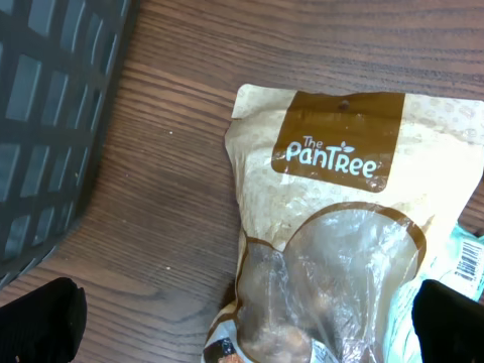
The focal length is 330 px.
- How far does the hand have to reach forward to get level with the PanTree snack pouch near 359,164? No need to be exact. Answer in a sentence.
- Depth-wise, along the approach, the PanTree snack pouch near 359,164 lies in front of the fingers by 11 cm.
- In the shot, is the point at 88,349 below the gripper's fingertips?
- Yes.
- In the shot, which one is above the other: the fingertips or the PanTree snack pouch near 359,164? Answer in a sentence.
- In the shot, the PanTree snack pouch near 359,164 is above the fingertips.
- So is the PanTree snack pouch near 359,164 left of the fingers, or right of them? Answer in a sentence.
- With respect to the fingers, the PanTree snack pouch near 359,164 is located on the right.
